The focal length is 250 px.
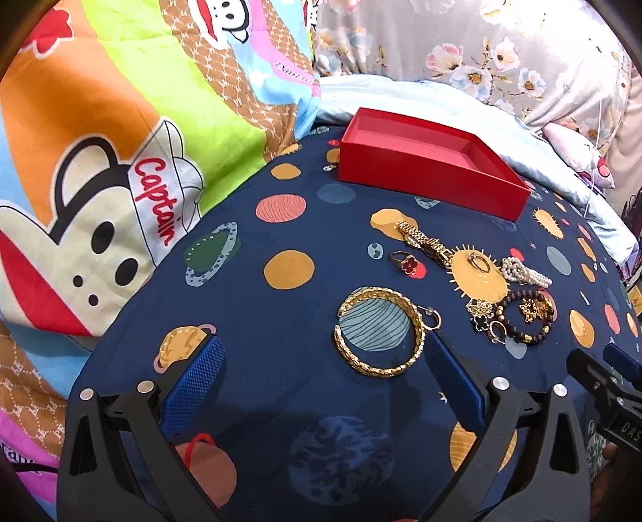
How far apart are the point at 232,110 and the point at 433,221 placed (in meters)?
0.284

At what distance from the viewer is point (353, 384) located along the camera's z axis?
12.2 cm

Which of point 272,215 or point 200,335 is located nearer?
point 200,335

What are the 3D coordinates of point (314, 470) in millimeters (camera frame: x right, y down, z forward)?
(-3, 101, 87)

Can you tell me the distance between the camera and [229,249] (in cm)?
18.7

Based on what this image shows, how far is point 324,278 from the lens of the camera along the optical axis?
17.2 centimetres

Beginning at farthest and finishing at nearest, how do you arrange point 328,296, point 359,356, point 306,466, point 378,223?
point 378,223, point 328,296, point 359,356, point 306,466

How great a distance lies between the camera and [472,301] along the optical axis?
6.42 inches

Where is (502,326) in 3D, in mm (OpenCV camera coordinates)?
(135, 49, 143)

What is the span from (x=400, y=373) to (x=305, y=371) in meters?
0.054

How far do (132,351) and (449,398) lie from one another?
18.0 cm

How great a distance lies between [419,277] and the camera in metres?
0.178

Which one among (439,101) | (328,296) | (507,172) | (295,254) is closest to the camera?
(328,296)

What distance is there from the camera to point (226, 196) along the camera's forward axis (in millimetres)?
246

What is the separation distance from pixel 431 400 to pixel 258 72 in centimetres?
57.7

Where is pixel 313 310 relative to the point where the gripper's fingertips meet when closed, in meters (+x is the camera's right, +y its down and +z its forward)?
(-0.005, -0.004, 0.023)

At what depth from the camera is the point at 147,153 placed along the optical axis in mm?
153

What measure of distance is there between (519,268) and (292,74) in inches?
23.75

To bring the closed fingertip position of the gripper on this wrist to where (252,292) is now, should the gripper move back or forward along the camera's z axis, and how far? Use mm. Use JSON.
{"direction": "forward", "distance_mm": 30}

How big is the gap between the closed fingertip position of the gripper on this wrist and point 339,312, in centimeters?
2.3

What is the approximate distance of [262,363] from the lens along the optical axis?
4.98 inches

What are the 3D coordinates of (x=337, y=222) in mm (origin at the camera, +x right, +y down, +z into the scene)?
(14, -34, 217)

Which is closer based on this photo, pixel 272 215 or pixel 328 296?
pixel 328 296

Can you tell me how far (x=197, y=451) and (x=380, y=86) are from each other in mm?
1098

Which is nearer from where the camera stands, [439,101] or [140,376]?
[140,376]

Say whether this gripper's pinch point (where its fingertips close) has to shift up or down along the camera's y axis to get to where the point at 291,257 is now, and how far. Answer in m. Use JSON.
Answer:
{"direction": "up", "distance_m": 0.037}

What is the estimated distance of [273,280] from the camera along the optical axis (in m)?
0.168
